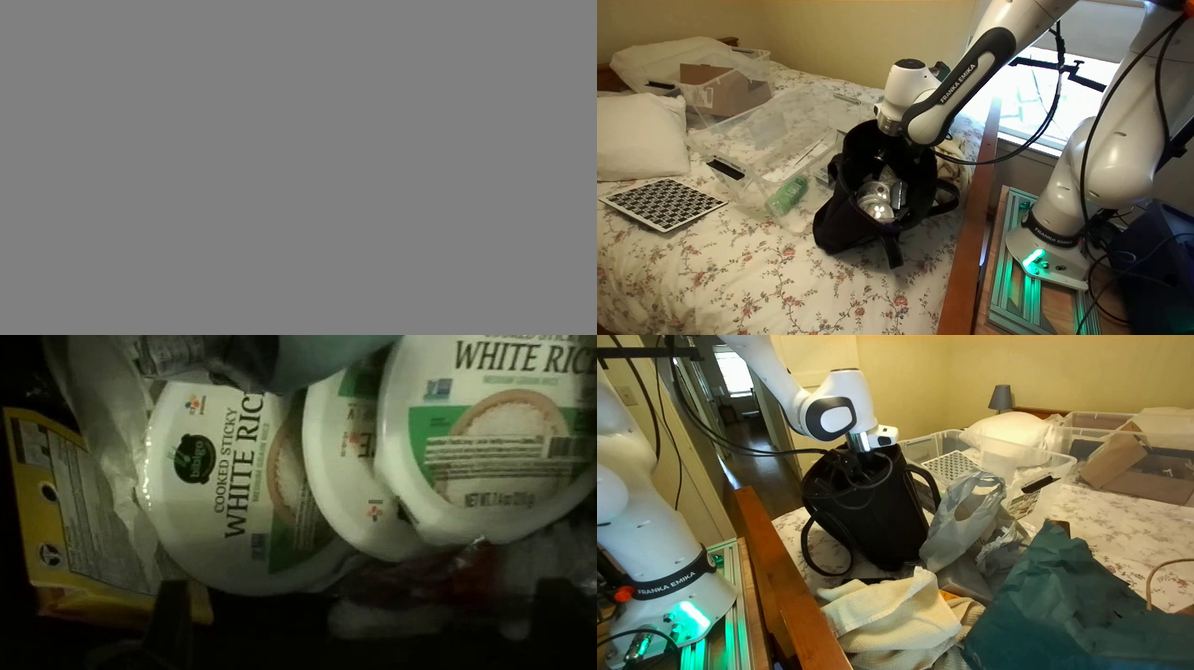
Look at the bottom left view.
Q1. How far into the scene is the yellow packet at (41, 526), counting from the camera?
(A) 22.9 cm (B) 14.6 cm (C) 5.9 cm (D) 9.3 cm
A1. A

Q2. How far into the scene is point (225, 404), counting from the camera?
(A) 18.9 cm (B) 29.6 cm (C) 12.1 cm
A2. B

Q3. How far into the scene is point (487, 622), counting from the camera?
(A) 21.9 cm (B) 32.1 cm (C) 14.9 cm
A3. B

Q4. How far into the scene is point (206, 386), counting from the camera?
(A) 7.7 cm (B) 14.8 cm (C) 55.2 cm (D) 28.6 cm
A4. D

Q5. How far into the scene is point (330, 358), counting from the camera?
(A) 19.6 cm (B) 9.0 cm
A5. A

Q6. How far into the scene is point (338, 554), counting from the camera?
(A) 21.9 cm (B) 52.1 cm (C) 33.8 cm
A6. C

